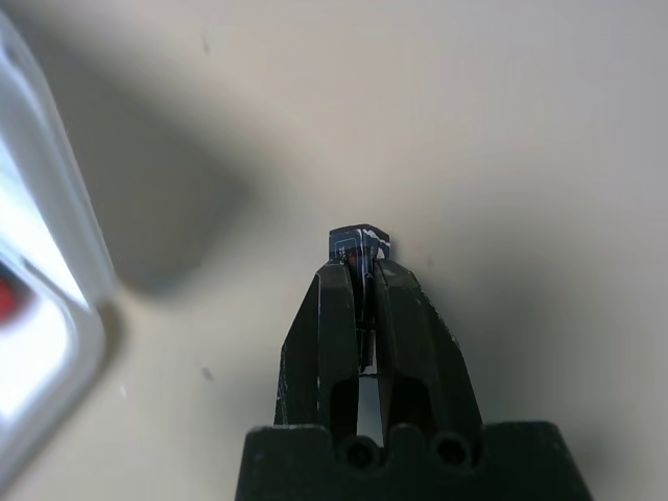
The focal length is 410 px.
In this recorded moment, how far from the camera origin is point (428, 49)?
14.9 cm

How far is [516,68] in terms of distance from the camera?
0.484ft

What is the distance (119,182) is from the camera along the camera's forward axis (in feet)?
0.45

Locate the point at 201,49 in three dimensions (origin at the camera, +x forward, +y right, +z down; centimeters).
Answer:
(14.8, -4.5, -7.3)

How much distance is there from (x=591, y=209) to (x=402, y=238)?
65 mm

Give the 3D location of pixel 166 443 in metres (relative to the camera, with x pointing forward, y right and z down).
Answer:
(0.121, -0.048, 0.057)

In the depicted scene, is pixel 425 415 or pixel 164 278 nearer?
pixel 425 415

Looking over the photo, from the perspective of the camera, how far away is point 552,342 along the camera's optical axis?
0.13 metres

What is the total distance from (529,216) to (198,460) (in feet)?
0.42

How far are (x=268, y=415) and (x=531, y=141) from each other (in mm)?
125

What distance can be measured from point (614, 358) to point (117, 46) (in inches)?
7.79

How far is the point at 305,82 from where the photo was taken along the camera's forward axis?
14.6 cm

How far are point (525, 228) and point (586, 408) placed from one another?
0.06 metres

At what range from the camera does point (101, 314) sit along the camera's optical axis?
5.00 inches

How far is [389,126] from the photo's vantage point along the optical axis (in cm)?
14.2

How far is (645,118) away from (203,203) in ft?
0.52

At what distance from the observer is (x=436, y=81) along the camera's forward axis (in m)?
0.15

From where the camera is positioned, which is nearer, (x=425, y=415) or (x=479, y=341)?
(x=425, y=415)

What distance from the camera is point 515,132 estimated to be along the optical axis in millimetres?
142

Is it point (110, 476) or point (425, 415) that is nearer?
point (425, 415)

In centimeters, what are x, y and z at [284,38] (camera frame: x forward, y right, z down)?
(14.9, -1.6, -7.8)
